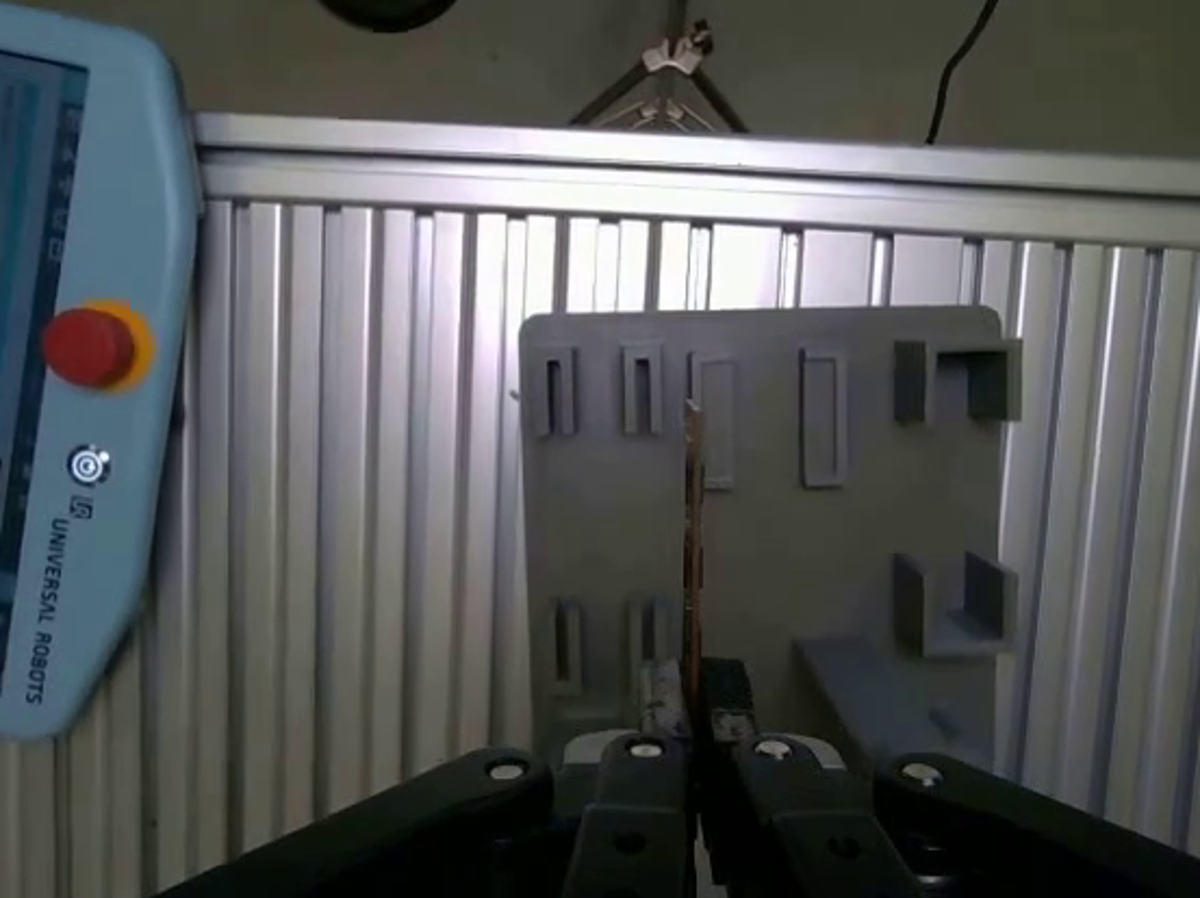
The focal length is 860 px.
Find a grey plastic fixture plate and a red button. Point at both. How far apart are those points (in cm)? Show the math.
Grey plastic fixture plate: pixel (790, 567), depth ≈ 37.4 cm
Red button: pixel (87, 348), depth ≈ 32.0 cm
Gap across the image ≈ 29.0 cm
Depth gap = 37.4 - 32.0 = 5.4 cm
Straight-line distance = √(gap across the image² + depth gap²) = √(29.0² + 5.4²) = 29.5 cm
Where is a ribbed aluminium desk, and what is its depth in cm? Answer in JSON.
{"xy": [356, 545], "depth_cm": 37.9}
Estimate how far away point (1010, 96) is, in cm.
115.9
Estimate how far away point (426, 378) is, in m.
0.38
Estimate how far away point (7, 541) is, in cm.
35.0
